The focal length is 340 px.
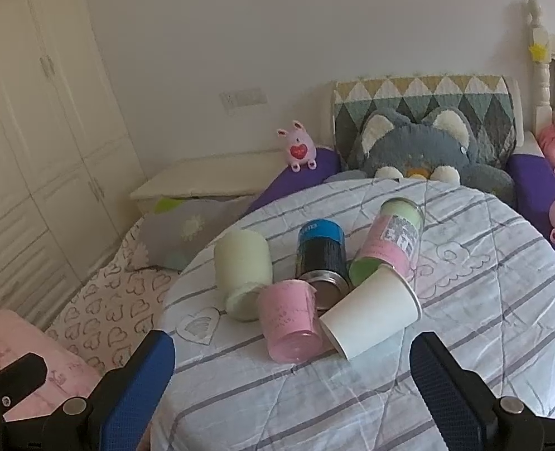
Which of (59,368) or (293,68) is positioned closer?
(59,368)

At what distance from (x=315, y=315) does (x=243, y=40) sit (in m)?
1.445

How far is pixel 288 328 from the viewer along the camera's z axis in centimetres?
32.3

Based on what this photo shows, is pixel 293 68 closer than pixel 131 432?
No

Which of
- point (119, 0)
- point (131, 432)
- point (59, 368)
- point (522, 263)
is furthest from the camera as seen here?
point (119, 0)

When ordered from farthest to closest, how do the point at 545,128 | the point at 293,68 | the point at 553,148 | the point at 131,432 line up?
the point at 293,68
the point at 545,128
the point at 553,148
the point at 131,432

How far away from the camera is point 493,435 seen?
5.8 centimetres

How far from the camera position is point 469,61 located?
1.039m

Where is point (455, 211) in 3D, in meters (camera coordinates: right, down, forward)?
(0.281, -0.025, 0.493)

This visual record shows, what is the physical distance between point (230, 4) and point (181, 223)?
101.7 cm

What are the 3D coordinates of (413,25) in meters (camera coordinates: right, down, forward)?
(0.500, -0.762, 1.067)

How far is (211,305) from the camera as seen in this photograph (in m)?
0.454

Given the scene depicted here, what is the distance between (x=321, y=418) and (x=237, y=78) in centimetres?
156.4

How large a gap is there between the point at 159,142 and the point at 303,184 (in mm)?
1304

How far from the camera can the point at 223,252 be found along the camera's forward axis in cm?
44.2

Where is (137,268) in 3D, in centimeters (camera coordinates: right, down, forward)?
(-61.9, 18.5, 142.5)

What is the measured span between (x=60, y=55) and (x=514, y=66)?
2.269 meters

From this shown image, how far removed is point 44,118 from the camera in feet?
5.037

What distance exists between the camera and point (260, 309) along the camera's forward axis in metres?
0.360

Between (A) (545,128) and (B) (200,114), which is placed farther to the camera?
(B) (200,114)

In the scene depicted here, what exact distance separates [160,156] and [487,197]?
1.941 metres

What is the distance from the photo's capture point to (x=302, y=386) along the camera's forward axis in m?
0.316

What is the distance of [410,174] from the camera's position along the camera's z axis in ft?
3.286
